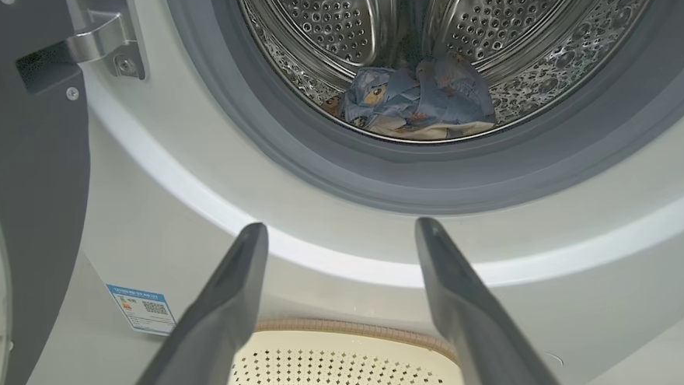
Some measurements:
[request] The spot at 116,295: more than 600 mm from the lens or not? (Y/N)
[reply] N.
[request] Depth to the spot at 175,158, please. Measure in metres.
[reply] 0.305 m.
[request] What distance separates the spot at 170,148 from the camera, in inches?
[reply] 11.8 in.
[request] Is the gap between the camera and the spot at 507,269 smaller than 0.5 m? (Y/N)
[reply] Y.
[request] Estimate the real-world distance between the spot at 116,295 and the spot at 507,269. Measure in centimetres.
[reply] 39.8 cm.
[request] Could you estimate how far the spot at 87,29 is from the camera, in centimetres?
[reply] 20.3 cm.
